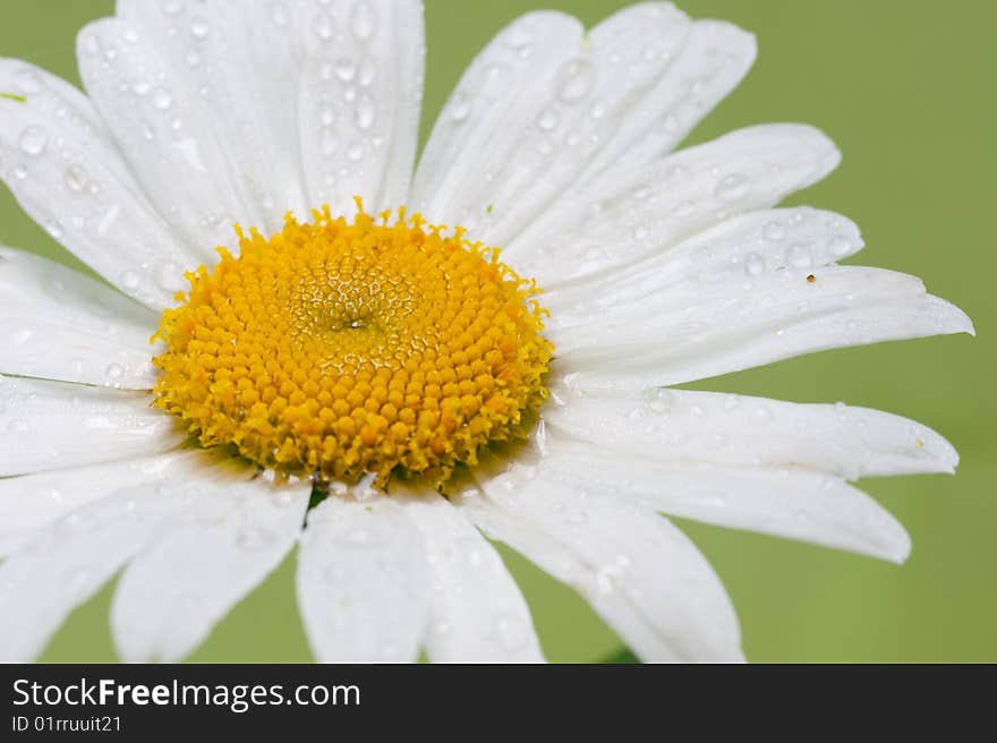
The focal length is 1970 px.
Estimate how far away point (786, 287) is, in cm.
8.0
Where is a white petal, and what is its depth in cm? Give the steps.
Pixel: (749, 324)
Opposite edges: (559, 355), (960, 310)
Span in pixels = sqrt((960 - 559)^2 + (355 - 310)^2) = 404 px
Real span ≈ 1.6 cm
Depth = focal length * real span / span in pixels = 1970 * 1.6 / 404 = 7.8 cm
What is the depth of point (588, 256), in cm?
8.6
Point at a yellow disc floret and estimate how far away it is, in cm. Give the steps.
Pixel: (355, 350)
Opposite edges: (154, 360), (552, 347)
Span in pixels = sqrt((552 - 154)^2 + (360 - 347)^2) = 398 px
Real span ≈ 1.6 cm
Depth = focal length * real span / span in pixels = 1970 * 1.6 / 398 = 7.9 cm
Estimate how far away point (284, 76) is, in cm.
9.0
